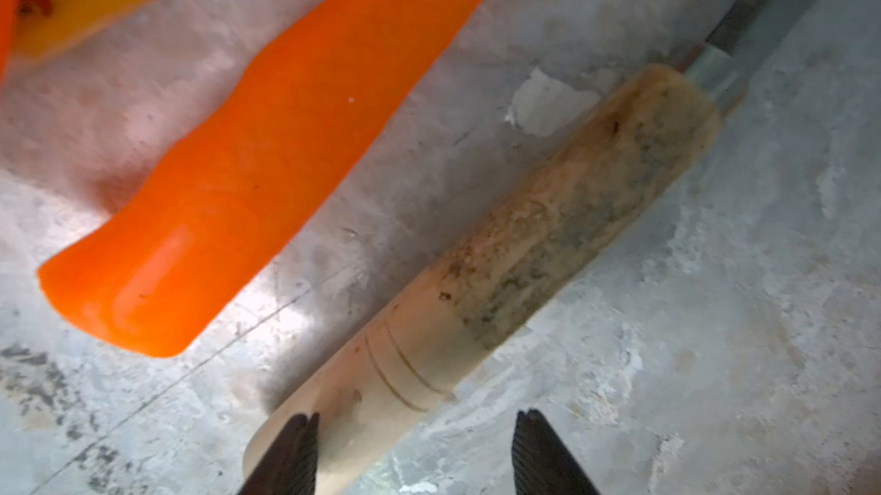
the worn wooden handle at (469,300) vertical misalignment, end effector frame: 0.027 metres up.
TCP advance needed to reach the worn wooden handle at (469,300): 0.009 metres.
the worn wooden handle at (469,300) left or right of hand: Right.
